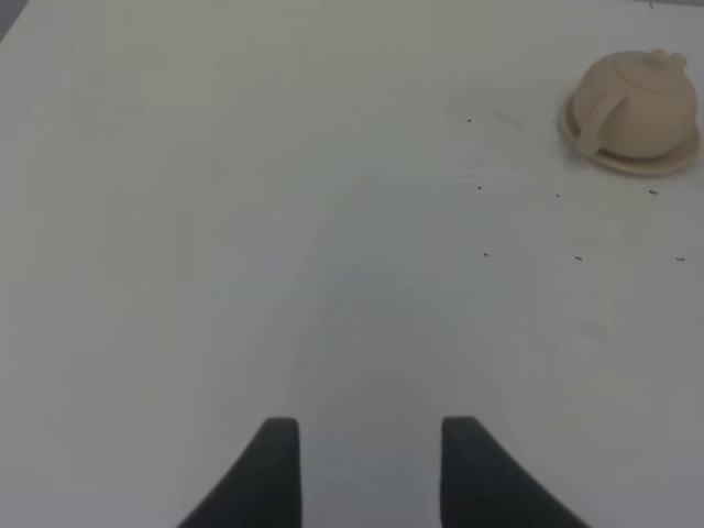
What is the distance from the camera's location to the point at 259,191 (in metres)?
0.445

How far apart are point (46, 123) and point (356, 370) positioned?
30.2 cm

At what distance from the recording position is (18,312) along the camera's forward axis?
15.03 inches

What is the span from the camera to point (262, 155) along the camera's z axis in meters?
0.468

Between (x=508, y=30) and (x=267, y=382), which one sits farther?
(x=508, y=30)

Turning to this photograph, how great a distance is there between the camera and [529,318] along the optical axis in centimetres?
38.4

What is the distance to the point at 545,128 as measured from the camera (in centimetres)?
49.0

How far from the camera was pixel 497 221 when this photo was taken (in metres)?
0.431

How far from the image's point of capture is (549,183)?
454 millimetres

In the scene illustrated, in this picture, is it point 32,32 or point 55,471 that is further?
point 32,32

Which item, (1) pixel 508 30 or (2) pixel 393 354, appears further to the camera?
(1) pixel 508 30

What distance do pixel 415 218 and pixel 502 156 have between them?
0.088 meters

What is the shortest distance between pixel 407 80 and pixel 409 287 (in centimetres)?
20.5

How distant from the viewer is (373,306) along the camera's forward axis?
388 mm

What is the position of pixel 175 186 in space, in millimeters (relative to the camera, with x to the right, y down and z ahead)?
(-116, -50, 447)

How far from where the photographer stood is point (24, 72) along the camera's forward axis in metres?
0.530

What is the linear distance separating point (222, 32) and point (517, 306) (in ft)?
1.148

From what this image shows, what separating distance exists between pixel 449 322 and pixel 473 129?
0.568 ft

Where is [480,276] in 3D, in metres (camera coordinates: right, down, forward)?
(0.078, 0.009, 0.402)

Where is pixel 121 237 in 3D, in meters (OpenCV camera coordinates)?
(-0.142, -0.015, 0.418)

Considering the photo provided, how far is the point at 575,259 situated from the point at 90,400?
289 mm
